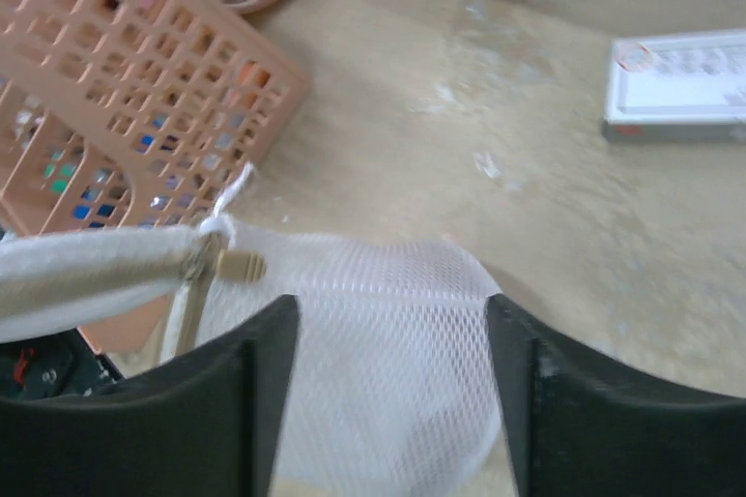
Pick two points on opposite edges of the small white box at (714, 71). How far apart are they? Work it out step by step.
Physical size ≈ 6.1 cm
Edges: (714, 32), (716, 139)
Size in pixels = √((716 − 714)² + (139 − 32)²) = 107 px
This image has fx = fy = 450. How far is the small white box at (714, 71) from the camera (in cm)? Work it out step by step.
Depth = focal length × physical size / size in pixels = 450 × 6.1 / 107 = 25.7 cm
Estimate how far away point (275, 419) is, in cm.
11.8
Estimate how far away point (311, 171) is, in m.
0.40
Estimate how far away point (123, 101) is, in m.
0.30
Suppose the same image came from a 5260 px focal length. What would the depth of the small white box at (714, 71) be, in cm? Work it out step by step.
Depth = focal length × physical size / size in pixels = 5260 × 6.1 / 107 = 299.9 cm
